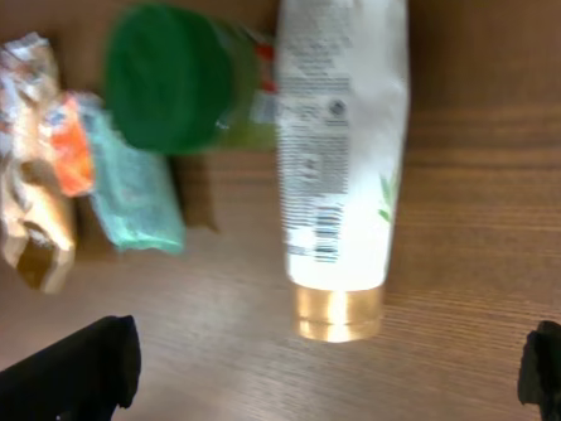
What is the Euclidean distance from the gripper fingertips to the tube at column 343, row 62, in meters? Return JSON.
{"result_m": 0.135}
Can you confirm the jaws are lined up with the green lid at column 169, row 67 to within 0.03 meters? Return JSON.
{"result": false}
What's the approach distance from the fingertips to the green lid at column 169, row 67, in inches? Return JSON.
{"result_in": 4.1}
